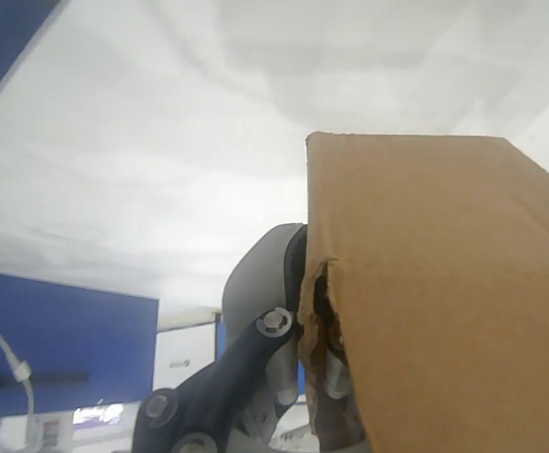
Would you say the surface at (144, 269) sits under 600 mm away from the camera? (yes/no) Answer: yes
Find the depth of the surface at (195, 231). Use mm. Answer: 313 mm
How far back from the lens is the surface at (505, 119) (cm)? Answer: 17 cm
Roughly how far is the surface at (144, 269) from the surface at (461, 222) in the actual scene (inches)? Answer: 16 in
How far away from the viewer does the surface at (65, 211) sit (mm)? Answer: 272 mm
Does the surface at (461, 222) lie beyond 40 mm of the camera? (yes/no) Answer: yes
